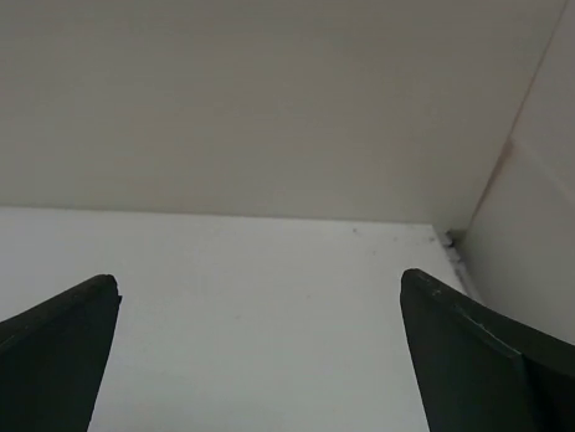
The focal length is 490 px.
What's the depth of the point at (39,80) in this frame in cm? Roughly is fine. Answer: about 50 centimeters
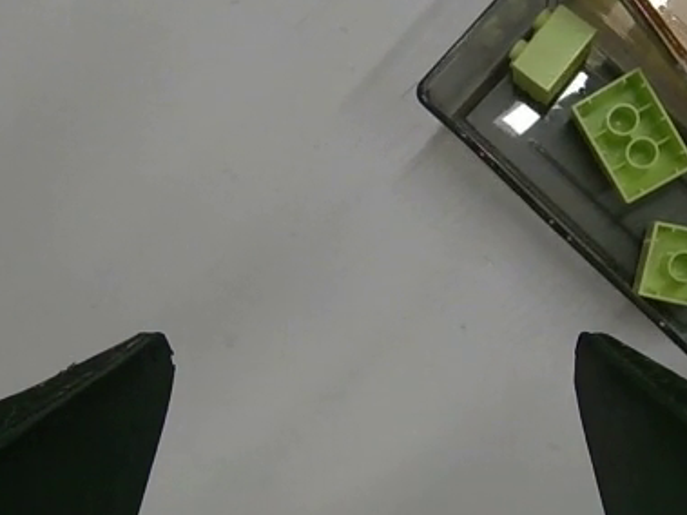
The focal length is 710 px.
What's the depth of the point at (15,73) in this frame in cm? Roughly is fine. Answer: about 38 centimeters
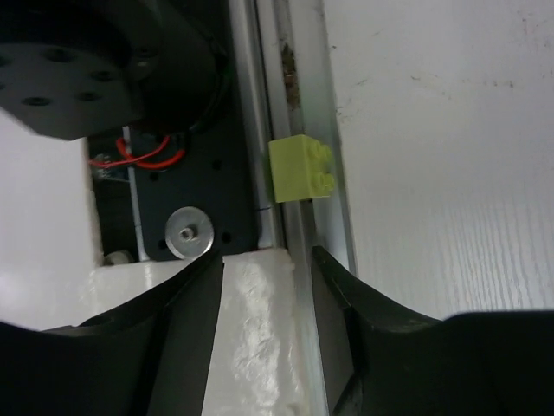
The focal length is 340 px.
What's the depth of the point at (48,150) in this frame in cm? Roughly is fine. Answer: about 23 centimeters
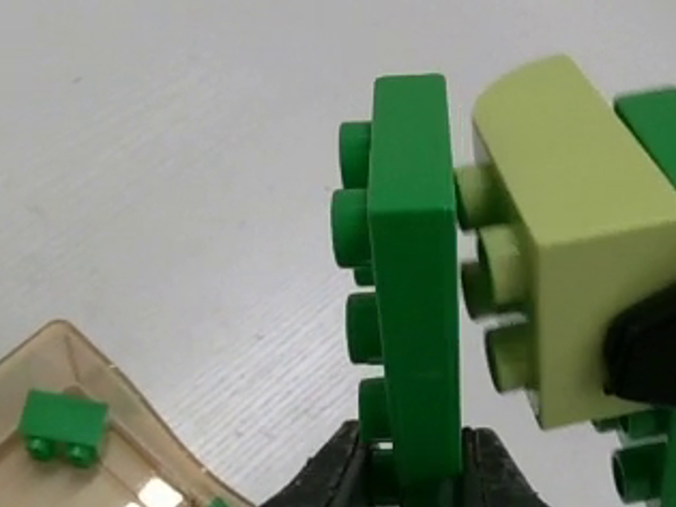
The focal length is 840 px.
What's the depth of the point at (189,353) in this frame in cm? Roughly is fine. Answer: about 41 centimeters
